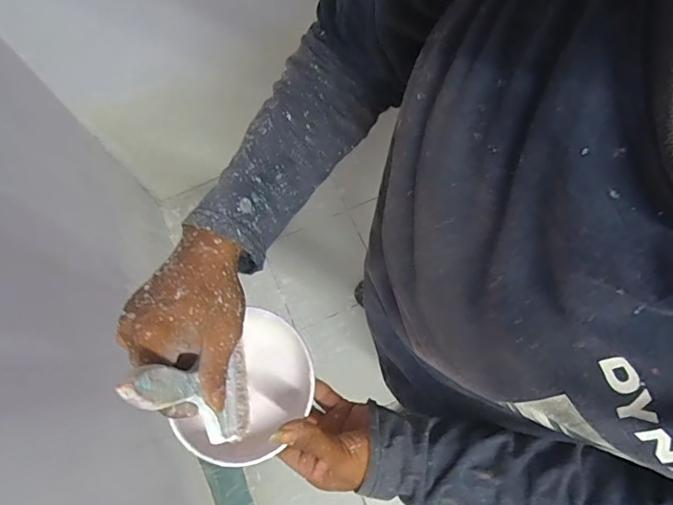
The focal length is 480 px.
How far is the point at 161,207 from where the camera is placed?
5.272 ft

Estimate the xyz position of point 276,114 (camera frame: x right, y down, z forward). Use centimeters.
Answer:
(-5.1, -11.7, 41.0)

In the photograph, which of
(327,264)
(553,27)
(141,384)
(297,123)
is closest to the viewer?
(553,27)

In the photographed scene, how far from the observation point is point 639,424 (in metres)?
0.21

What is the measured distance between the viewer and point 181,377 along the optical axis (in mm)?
349

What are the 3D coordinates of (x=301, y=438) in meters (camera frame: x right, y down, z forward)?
(-0.030, 0.157, 0.409)

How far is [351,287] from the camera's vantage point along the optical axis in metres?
1.57

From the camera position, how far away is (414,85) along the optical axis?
10.65 inches

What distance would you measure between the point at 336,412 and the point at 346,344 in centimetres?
105.2

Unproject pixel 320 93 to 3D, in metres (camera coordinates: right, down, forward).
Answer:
(-0.014, -0.137, 0.415)

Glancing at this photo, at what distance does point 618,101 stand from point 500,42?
0.195 feet

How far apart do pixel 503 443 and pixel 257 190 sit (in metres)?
0.29

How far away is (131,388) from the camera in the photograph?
29.0 centimetres

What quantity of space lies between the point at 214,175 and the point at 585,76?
5.252 ft

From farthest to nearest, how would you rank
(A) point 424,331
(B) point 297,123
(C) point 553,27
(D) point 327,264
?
(D) point 327,264, (B) point 297,123, (A) point 424,331, (C) point 553,27

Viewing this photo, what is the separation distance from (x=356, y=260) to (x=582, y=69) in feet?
4.64

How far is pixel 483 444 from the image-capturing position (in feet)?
1.36

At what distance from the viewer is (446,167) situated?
26.3 centimetres

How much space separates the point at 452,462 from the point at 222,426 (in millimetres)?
198

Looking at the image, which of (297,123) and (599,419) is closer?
(599,419)

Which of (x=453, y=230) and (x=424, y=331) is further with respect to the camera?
(x=424, y=331)

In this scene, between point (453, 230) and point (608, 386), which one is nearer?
point (608, 386)

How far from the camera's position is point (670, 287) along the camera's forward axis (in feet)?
0.59
